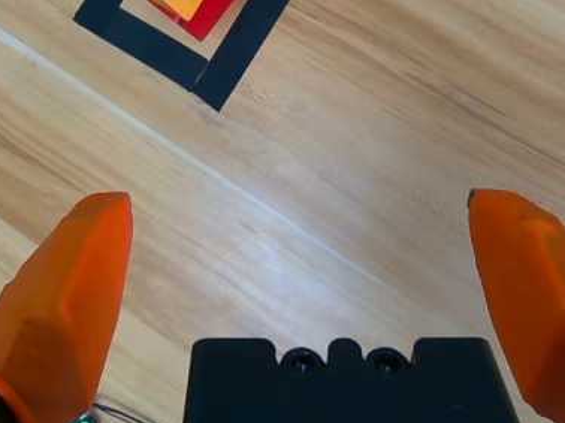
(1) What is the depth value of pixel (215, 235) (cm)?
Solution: Approx. 31.5 cm
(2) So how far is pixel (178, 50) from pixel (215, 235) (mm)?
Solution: Approx. 103 mm
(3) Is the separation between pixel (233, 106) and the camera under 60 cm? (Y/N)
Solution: Y
